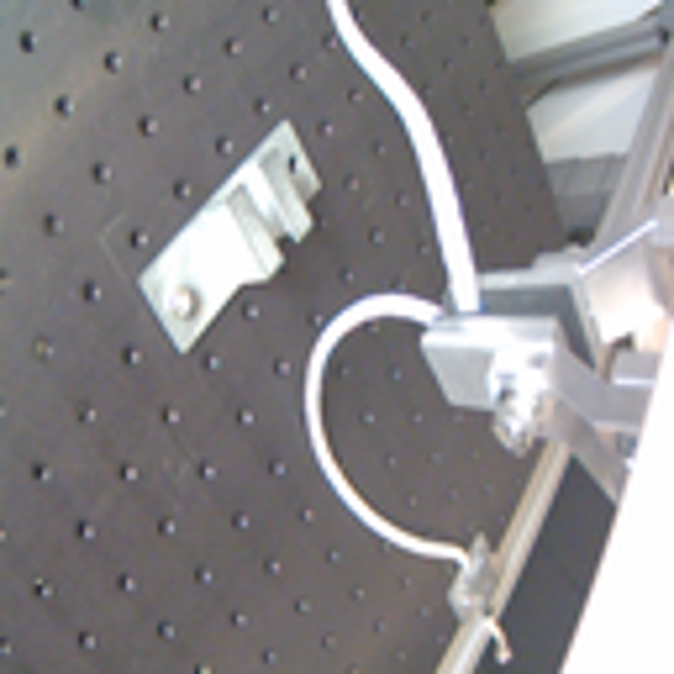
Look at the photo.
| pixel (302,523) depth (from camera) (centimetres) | 26 |
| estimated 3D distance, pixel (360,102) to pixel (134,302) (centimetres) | 14 |
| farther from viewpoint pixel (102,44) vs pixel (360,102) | pixel (360,102) |
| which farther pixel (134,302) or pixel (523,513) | pixel (523,513) |
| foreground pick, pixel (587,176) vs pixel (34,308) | pixel (34,308) |
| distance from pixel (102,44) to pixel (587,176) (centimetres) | 66 |
